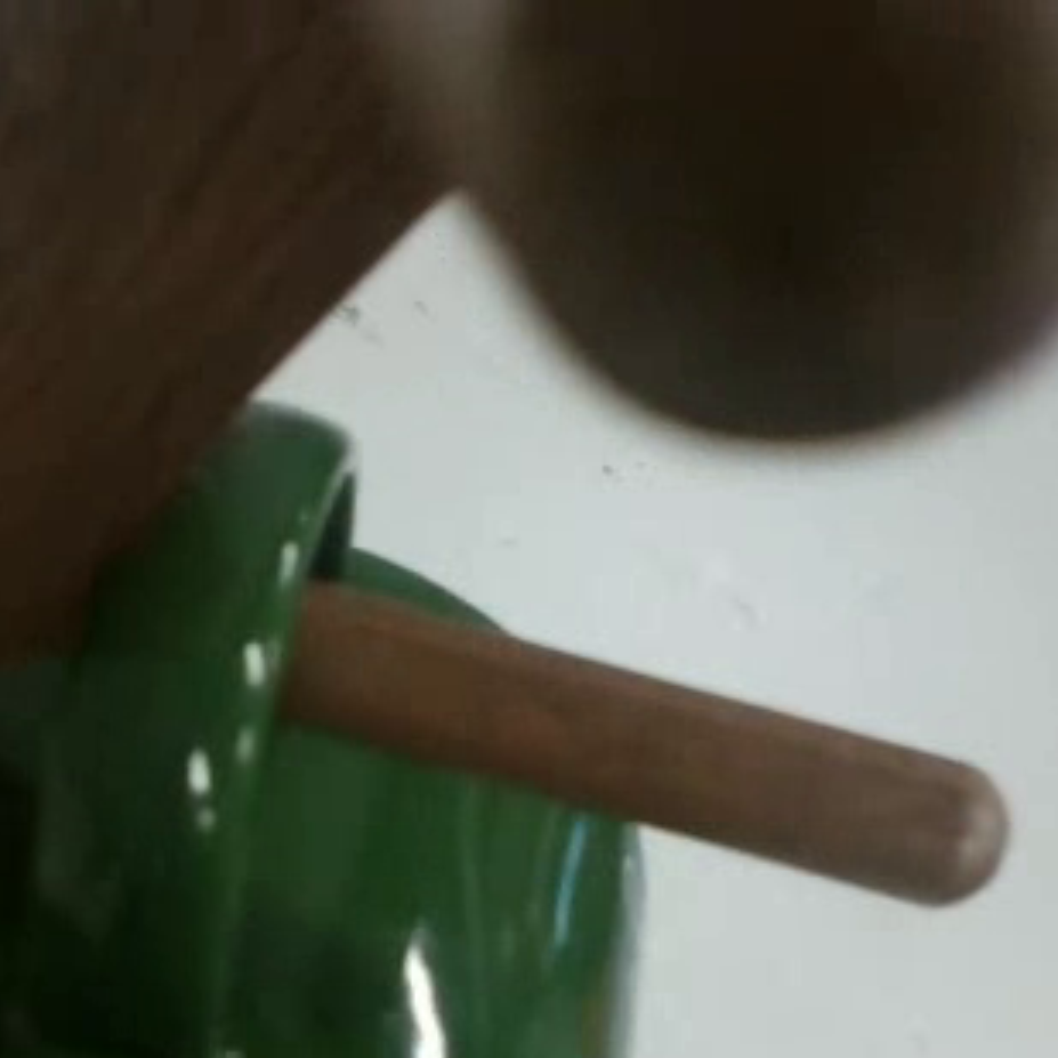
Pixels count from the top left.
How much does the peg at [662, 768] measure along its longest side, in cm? 4.5 cm
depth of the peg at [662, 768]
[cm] 12.9 cm
